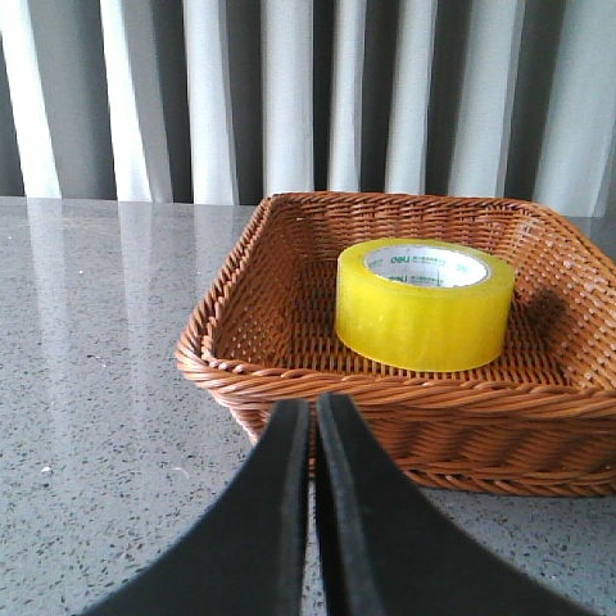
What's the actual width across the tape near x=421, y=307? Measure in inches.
roughly 4.2 in
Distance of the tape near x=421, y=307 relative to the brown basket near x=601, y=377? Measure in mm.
My estimate is 104 mm.
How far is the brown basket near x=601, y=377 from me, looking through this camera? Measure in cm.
Estimated at 34.6 cm.
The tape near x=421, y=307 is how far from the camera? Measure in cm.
Estimated at 36.0 cm.
